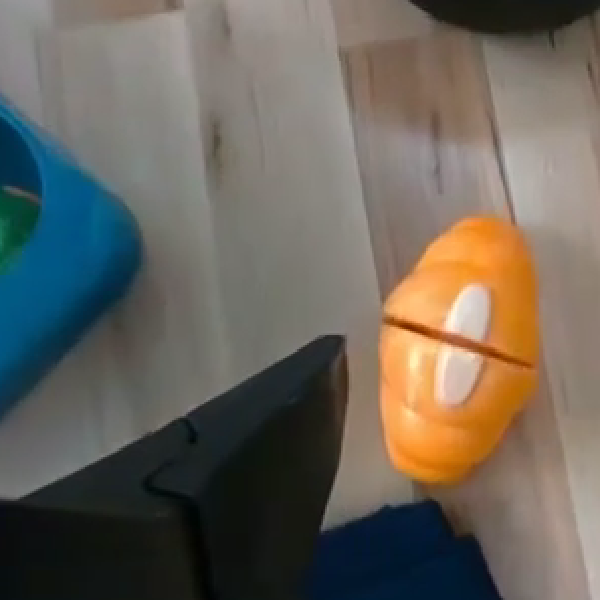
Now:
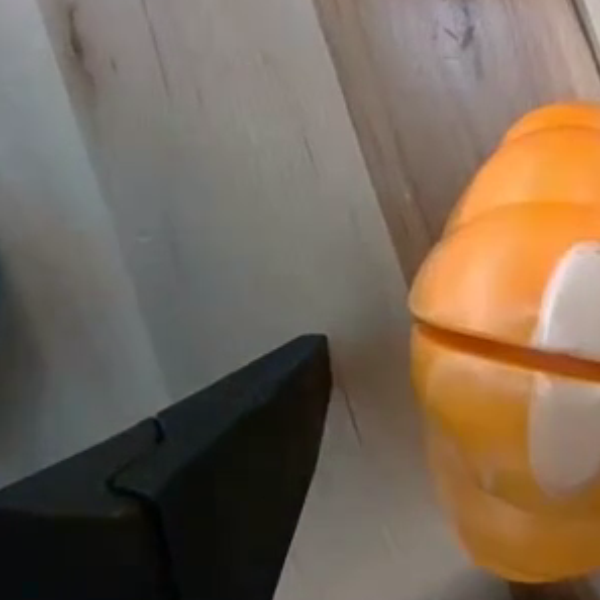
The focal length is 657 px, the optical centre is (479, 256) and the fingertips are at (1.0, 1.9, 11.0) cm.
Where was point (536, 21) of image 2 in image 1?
[476, 168]
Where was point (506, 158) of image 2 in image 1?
[445, 239]
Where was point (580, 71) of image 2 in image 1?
[497, 199]
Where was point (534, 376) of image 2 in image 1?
[441, 345]
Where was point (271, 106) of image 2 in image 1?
[320, 190]
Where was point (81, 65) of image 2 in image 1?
[216, 152]
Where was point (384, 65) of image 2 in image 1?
[388, 179]
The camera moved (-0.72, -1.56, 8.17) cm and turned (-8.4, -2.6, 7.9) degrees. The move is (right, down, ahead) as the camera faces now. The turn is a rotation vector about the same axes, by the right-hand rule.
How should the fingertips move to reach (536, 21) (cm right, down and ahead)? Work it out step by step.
In image 1: (476, 168)
Lens distortion: small
Without the rotation = (476, 168) rotated by (8.4, 2.6, -7.9) degrees = (487, 67)
Parallax in x = 487 - 536 = -49 px
Pixels from centre = 487 - 479 = 8 px
Depth = (focal length * move right - pixels from centre * move ahead) / parallax = (657 * (-0.72) - 8 * 8.17) / (-49) = (-473.04 - 65.36) / (-49) = -538.4 / (-49) = 11.0 cm
Right of the camera = (x - centre x) * depth / focal length = (536 - 479) * 11.0 / 657 = 1.0 cm
Down from the camera = (y - centre y) * depth / focal length = (21 - 256) * 11.0 / 657 = -3.9 cm
Offset = (right, down, depth) - fingertips = (1.0, -3.9, 11.0) - (1.0, 1.9, 11.0) = (0.0, -5.8, 0.0) cm
If I closed now, would that point be between the fingertips? no
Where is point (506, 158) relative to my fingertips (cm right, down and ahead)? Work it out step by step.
In image 1: (445, 239)
Lens distortion: small
Without the rotation = (445, 239) rotated by (8.4, 2.6, -7.9) degrees = (466, 145)
Parallax in x = 466 - 506 = -40 px
Pixels from centre = 466 - 479 = -13 px
Depth = (focal length * move right - pixels from centre * move ahead) / parallax = (657 * (-0.72) - (-13) * 8.17) / (-40) = (-473.04 - (-106.21)) / (-40) = -366.83 / (-40) = 9.2 cm
Right of the camera = (x - centre x) * depth / focal length = (506 - 479) * 9.2 / 657 = 0.4 cm
Down from the camera = (y - centre y) * depth / focal length = (158 - 256) * 9.2 / 657 = -1.4 cm
Offset = (right, down, depth) - fingertips = (0.4, -1.4, 9.2) - (1.0, 1.9, 11.0) = (-0.6, -3.3, -1.8) cm
If I closed now, would that point be between the fingertips? no
